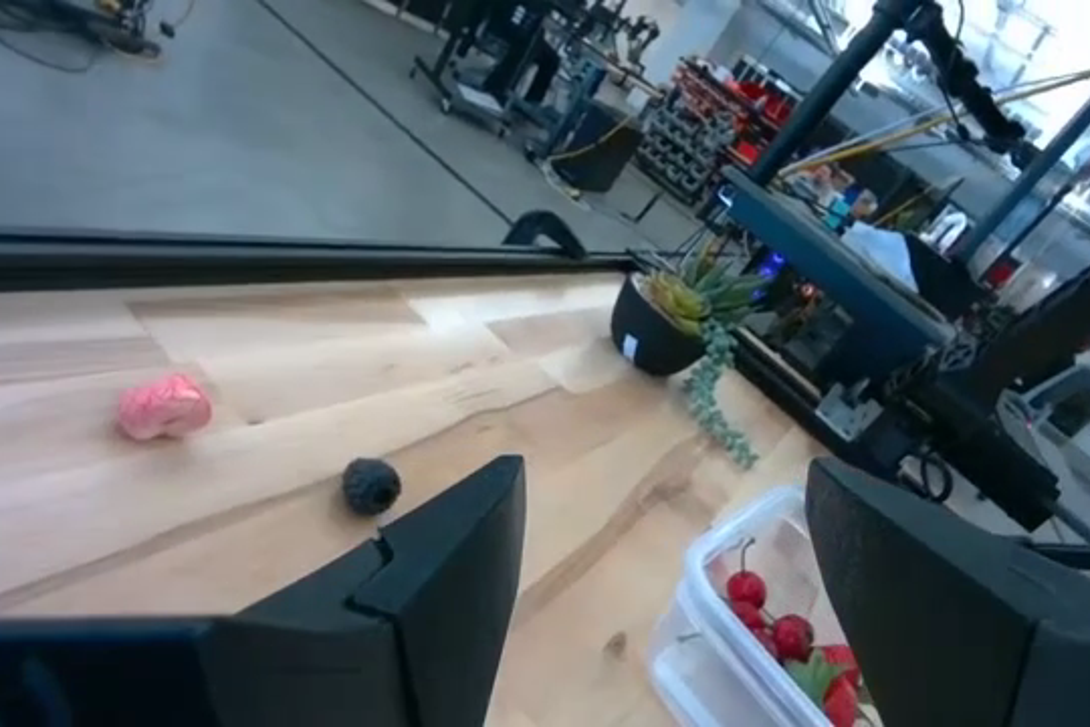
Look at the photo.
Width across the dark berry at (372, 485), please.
2.4 cm.
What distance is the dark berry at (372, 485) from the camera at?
27.8 cm.
